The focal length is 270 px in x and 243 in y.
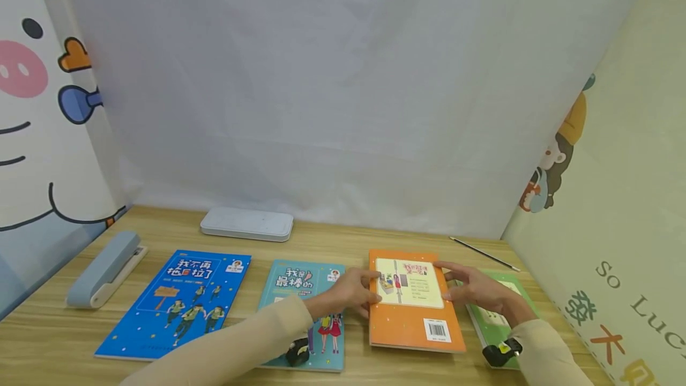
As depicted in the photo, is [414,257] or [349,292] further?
[414,257]

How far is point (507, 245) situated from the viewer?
77.2cm

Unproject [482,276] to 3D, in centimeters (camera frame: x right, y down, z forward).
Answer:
(25.1, 17.1, 51.0)

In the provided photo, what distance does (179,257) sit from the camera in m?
0.558

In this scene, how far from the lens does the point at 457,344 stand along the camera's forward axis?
44.7 cm

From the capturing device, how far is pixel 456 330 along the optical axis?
466 millimetres

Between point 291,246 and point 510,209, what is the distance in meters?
0.593

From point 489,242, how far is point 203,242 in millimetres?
744

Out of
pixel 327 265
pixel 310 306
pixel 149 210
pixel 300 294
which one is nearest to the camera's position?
pixel 310 306

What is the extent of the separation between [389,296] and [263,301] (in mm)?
233

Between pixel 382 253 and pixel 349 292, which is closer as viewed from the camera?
pixel 349 292

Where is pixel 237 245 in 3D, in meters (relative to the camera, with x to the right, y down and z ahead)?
(-0.248, 0.127, 0.617)

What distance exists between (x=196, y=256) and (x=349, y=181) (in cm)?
38.4

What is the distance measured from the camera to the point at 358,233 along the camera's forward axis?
0.722m

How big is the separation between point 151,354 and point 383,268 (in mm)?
406

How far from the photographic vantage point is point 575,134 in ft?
1.981

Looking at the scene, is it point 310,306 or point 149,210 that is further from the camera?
point 149,210

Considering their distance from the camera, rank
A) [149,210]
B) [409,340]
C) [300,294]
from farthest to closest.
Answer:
1. [149,210]
2. [300,294]
3. [409,340]

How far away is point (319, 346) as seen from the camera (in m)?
0.443

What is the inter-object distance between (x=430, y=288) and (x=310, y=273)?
24.3cm

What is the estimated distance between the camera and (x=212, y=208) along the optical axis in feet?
2.226

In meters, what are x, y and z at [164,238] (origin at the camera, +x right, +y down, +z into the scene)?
(-0.411, 0.109, 0.612)

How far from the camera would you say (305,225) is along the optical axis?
28.39 inches
